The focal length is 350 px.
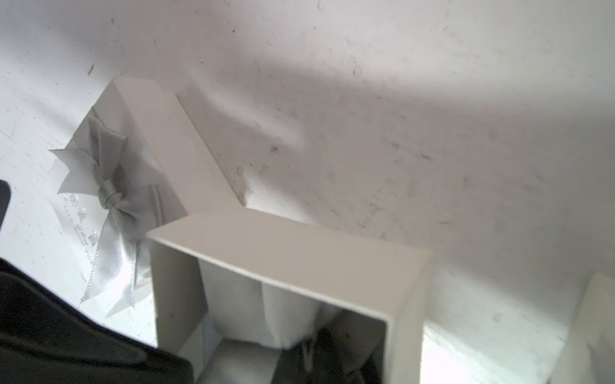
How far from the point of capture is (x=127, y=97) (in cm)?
14.8

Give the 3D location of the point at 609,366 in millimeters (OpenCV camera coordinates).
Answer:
(84, 44, 103)

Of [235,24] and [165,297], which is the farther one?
[235,24]

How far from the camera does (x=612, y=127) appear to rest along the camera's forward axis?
4.17 inches

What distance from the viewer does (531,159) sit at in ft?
0.381

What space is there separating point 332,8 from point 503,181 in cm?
8.9

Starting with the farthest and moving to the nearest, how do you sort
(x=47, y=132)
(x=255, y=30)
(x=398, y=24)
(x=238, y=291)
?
(x=47, y=132)
(x=255, y=30)
(x=398, y=24)
(x=238, y=291)

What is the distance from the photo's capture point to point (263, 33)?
0.496ft

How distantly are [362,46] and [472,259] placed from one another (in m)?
0.085

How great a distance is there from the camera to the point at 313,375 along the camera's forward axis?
82 millimetres

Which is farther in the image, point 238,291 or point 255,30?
point 255,30

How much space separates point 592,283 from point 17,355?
0.512ft

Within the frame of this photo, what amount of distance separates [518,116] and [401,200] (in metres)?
0.048

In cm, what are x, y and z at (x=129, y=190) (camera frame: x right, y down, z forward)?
(-7.5, -0.1, 14.9)

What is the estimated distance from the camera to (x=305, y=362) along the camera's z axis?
89 millimetres

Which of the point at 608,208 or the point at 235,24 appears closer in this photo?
the point at 608,208

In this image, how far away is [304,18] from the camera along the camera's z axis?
5.58 inches

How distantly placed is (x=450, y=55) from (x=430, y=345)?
0.335 feet

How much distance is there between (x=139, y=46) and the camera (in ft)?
0.606

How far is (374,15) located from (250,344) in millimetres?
115

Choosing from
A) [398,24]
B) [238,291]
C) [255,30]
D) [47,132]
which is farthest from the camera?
[47,132]

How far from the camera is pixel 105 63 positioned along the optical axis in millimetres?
198

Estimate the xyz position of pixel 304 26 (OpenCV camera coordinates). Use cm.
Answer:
(-0.1, -6.6, 14.2)
